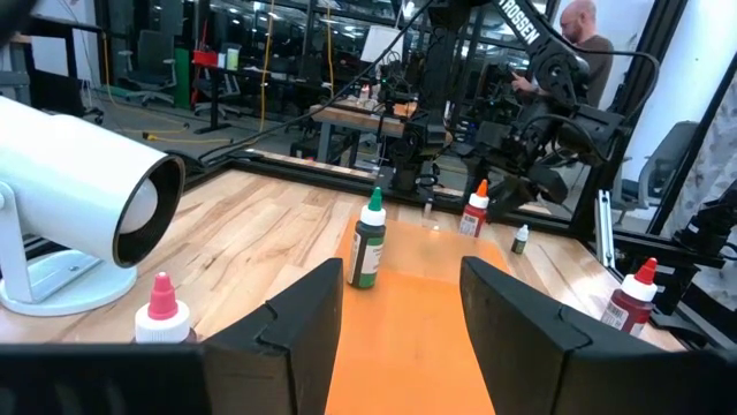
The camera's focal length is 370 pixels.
The forward offset of the pink-topped bottle at (162,316) from the gripper's fingertips along the gripper's axis is 0.076 metres.
The distance separating the green bottle at (370,234) from the fingertips is 0.309 metres.
From the wrist cam's viewpoint, getting the tool on the pink-topped bottle at (162,316) means going down.
The arm's lateral step to align the jaws with the pink-topped bottle at (162,316) is 0.126 metres to the left.
